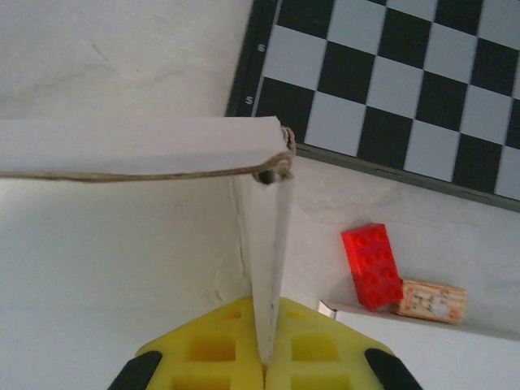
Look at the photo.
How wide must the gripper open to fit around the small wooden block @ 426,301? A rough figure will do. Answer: About 29 millimetres
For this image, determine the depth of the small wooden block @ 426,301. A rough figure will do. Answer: About 265 millimetres
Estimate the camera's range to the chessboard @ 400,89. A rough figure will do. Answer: About 241 millimetres
